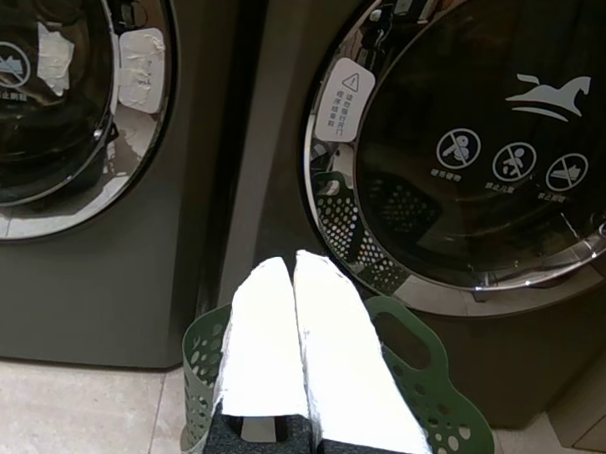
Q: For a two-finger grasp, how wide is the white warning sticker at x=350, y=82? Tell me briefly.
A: About 5.2 cm.
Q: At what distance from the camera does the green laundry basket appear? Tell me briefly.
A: I'd say 75.7 cm.
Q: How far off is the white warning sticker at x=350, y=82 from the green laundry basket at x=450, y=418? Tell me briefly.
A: 46.6 cm or so.
